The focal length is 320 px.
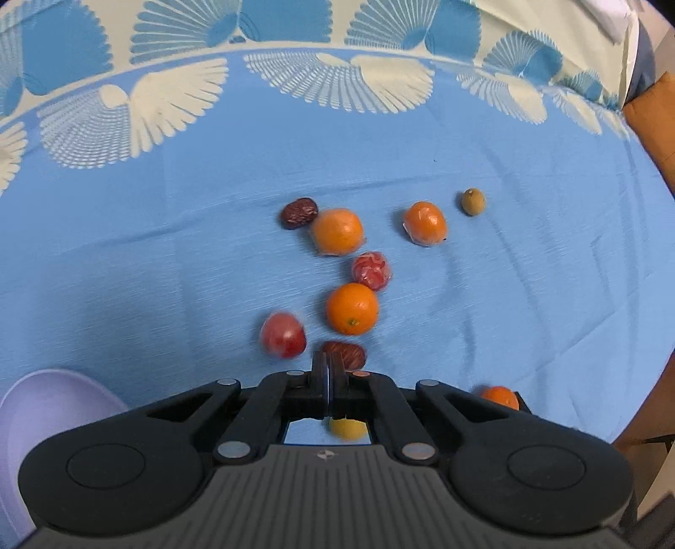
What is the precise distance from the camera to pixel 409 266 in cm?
26.0

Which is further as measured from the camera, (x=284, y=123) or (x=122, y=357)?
(x=284, y=123)

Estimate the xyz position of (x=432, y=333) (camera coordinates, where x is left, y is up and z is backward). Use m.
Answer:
(-0.083, -0.041, -0.239)

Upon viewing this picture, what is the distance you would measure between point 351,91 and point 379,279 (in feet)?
0.859

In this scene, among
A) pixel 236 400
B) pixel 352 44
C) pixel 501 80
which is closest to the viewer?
pixel 236 400

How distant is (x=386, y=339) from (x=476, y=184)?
212mm

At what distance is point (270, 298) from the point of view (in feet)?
0.762

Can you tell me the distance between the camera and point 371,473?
0.053 meters

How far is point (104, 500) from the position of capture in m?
0.035

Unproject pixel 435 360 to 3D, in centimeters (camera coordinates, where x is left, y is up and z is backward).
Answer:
(-8.3, -6.1, -23.0)

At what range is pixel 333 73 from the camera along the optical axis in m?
0.348

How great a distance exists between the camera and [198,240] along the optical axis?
9.47 inches

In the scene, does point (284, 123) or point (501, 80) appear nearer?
point (284, 123)

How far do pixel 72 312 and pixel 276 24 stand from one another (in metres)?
0.412

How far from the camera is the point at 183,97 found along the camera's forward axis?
0.964ft

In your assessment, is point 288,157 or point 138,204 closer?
point 138,204

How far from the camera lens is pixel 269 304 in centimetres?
23.1

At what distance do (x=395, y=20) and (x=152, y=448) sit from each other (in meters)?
0.544

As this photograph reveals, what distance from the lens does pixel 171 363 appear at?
20.3 cm

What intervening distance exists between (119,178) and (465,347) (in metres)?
0.358

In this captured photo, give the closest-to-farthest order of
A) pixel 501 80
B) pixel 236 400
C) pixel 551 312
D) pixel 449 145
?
pixel 236 400, pixel 551 312, pixel 449 145, pixel 501 80

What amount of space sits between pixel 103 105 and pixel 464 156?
1.482ft

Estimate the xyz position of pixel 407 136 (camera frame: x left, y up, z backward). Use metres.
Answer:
(-0.090, 0.166, -0.322)
